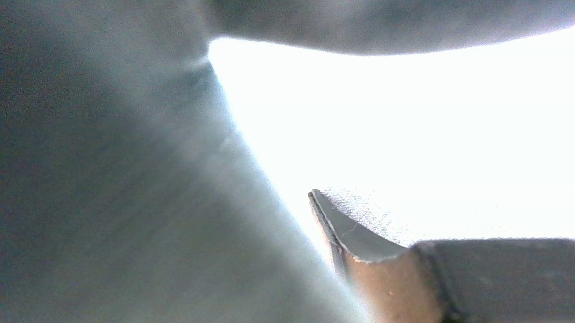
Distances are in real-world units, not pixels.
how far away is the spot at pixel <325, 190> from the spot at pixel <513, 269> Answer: The real-world distance between the spot at pixel <513, 269> and the spot at pixel <325, 190> is approximately 10.2 cm.
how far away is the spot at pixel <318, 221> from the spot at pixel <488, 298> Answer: The real-world distance between the spot at pixel <488, 298> and the spot at pixel <318, 221> is approximately 7.2 cm.
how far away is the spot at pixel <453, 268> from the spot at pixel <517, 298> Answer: The real-world distance between the spot at pixel <517, 298> and the spot at pixel <453, 268> is approximately 0.6 cm.
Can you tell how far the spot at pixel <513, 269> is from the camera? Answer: The estimated depth of the spot at pixel <513, 269> from the camera is 3.2 cm.
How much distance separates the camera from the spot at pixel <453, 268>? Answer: Along the camera's viewing axis, the spot at pixel <453, 268> is 3.2 cm out.
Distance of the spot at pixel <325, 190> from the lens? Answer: Relative to the camera, the spot at pixel <325, 190> sits at a depth of 13.3 cm.
